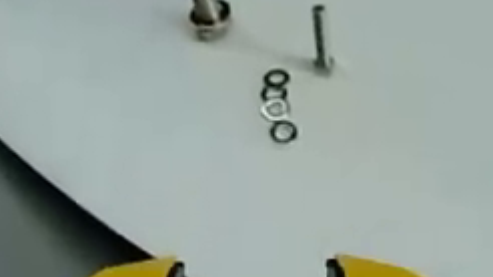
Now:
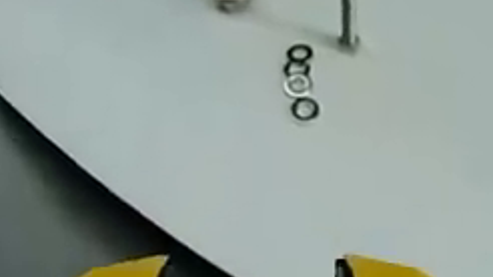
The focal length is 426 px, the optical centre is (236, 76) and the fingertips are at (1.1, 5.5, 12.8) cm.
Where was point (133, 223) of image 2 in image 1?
[123, 251]
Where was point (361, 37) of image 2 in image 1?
[336, 58]
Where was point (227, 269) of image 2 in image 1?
out of view
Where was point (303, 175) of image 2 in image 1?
[283, 197]
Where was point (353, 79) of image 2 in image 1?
[330, 100]
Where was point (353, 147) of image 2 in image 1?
[331, 167]
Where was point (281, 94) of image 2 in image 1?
[259, 118]
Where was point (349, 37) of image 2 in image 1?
[324, 59]
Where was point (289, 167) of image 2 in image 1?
[269, 190]
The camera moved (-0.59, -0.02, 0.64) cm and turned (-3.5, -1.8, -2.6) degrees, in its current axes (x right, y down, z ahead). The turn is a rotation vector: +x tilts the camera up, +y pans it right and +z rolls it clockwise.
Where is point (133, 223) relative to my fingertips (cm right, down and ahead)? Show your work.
In image 1: (123, 251)
Lens distortion: too large to triangulate
Depth ≈ 26.6 cm
Right of the camera ≈ -6.9 cm
Down from the camera ≈ 9.8 cm
From the fingertips = (right, down, depth) − fingertips = (-6.9, 9.8, 26.6) − (1.1, 5.5, 12.8) = (-8.0, 4.3, 13.8) cm
Between the fingers? no
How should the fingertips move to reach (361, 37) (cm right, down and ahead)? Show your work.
In image 1: (336, 58)
Lens distortion: small
Without the rotation = (336, 58) rotated by (3.5, 1.8, 2.6) degrees = (352, 37)
Shift in x = 352 − 361 = -9 px, too small to triangulate
Depth ≈ 30.5 cm
Right of the camera ≈ 9.3 cm
Down from the camera ≈ -2.9 cm
From the fingertips = (right, down, depth) − fingertips = (9.3, -2.9, 30.5) − (1.1, 5.5, 12.8) = (8.2, -8.4, 17.7) cm
Between the fingers? no
